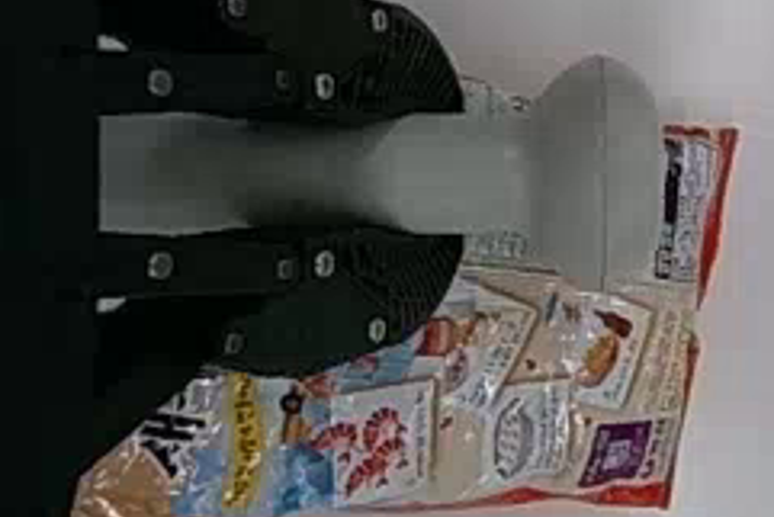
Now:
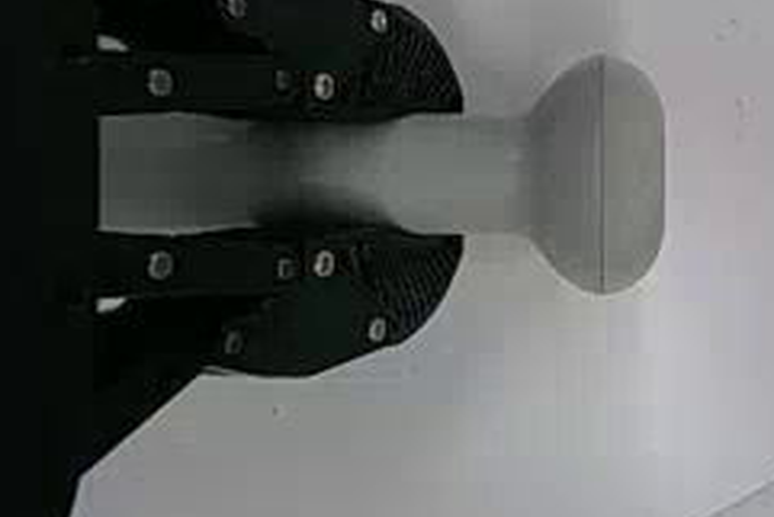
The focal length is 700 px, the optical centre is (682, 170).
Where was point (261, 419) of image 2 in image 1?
out of view
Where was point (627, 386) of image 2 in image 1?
out of view
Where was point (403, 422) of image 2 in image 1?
out of view
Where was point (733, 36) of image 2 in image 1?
out of view
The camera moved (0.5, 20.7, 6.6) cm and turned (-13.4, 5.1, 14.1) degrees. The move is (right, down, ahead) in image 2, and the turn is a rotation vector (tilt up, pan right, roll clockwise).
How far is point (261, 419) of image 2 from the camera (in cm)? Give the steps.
Same point in image 1: out of view, so can't triangulate
Estimated depth ≈ 20.0 cm
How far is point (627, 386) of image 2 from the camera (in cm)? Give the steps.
Same point in image 1: out of view, so can't triangulate
Estimated depth ≈ 28.1 cm
